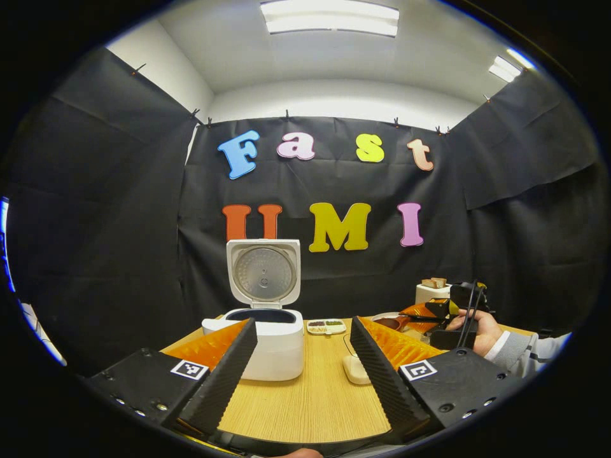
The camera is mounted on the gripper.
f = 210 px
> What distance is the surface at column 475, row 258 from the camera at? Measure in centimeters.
83.8 cm or so.
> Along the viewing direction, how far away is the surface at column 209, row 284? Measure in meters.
Estimated at 0.961 m.
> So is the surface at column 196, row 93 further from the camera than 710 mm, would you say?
yes
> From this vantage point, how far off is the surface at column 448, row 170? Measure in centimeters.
Roughly 101.5 cm.
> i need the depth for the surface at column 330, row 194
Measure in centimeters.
It's roughly 105.4 cm from the lens.
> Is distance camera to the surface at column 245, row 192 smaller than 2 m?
yes
